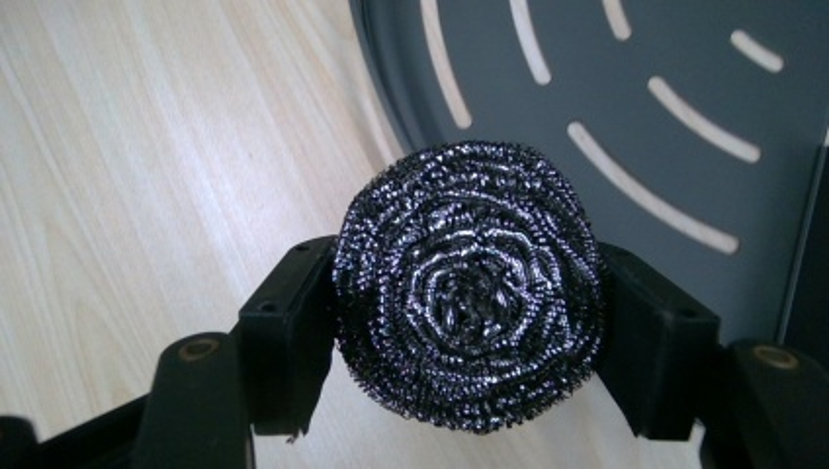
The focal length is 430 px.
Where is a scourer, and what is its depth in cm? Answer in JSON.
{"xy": [470, 321], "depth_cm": 6.5}
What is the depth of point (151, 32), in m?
0.203
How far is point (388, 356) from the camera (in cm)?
7.1
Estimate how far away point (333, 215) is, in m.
0.190
